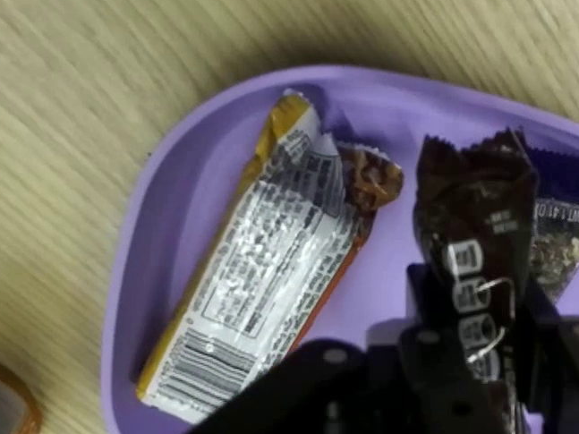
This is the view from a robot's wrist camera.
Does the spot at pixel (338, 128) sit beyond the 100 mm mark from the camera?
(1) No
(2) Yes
2
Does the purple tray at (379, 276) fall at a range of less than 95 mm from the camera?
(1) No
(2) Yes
1
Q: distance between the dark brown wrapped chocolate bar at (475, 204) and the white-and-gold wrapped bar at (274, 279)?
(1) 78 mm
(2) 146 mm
1
